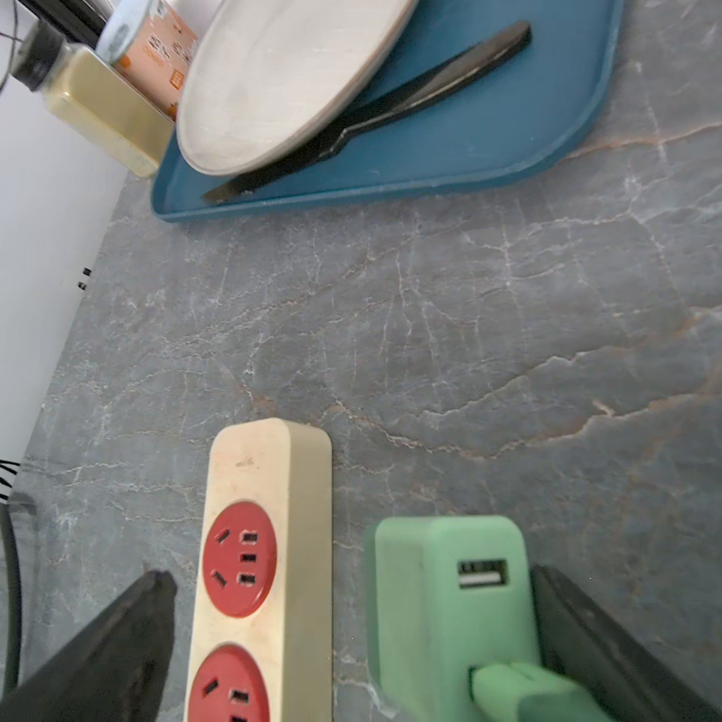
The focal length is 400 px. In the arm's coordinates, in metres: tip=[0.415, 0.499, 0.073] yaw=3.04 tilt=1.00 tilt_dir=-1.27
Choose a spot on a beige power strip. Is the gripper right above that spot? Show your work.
Beige power strip: pixel (269, 467)
Where the gripper would land: (372, 588)
Error right in the image ~ -0.053 m
Error up in the image ~ 0.035 m
Image right, in the arm's axes = (cos(yaw), sin(yaw)) = (cos(3.04), sin(3.04)) = (-0.995, 0.101)
Image up, in the arm's axes = (-sin(yaw), cos(yaw)) = (-0.101, -0.995)
Move = error right * image right + error up * image up = -0.053 * (-0.995, 0.101) + 0.035 * (-0.101, -0.995) = (0.049, -0.040) m
New position = tip + move = (0.415, 0.499) + (0.049, -0.040) = (0.464, 0.459) m
Length of the move = sqrt(0.049**2 + (-0.040)**2) = 0.063 m
Lined up (within 0.02 m)? 0.063 >= 0.02, so no
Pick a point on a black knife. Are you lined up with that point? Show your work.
Black knife: pixel (485, 56)
Where the gripper would land: (372, 588)
Error right in the image ~ 0.046 m
Error up in the image ~ 0.197 m
Image right, in the arm's axes = (cos(yaw), sin(yaw)) = (cos(3.04), sin(3.04)) = (-0.995, 0.101)
Image up, in the arm's axes = (-sin(yaw), cos(yaw)) = (-0.101, -0.995)
Move = error right * image right + error up * image up = 0.046 * (-0.995, 0.101) + 0.197 * (-0.101, -0.995) = (-0.066, -0.191) m
New position = tip + move = (0.415, 0.499) + (-0.066, -0.191) = (0.349, 0.308) m
Length of the move = sqrt((-0.066)**2 + (-0.191)**2) = 0.202 m
Lined up (within 0.02 m)? 0.202 >= 0.02, so no
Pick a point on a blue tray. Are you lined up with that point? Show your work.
Blue tray: pixel (497, 133)
Where the gripper would land: (372, 588)
Error right in the image ~ 0.045 m
Error up in the image ~ 0.160 m
Image right, in the arm's axes = (cos(yaw), sin(yaw)) = (cos(3.04), sin(3.04)) = (-0.995, 0.101)
Image up, in the arm's axes = (-sin(yaw), cos(yaw)) = (-0.101, -0.995)
Move = error right * image right + error up * image up = 0.045 * (-0.995, 0.101) + 0.160 * (-0.101, -0.995) = (-0.061, -0.155) m
New position = tip + move = (0.415, 0.499) + (-0.061, -0.155) = (0.354, 0.344) m
Length of the move = sqrt((-0.061)**2 + (-0.155)**2) = 0.167 m
Lined up (within 0.02 m)? 0.167 >= 0.02, so no
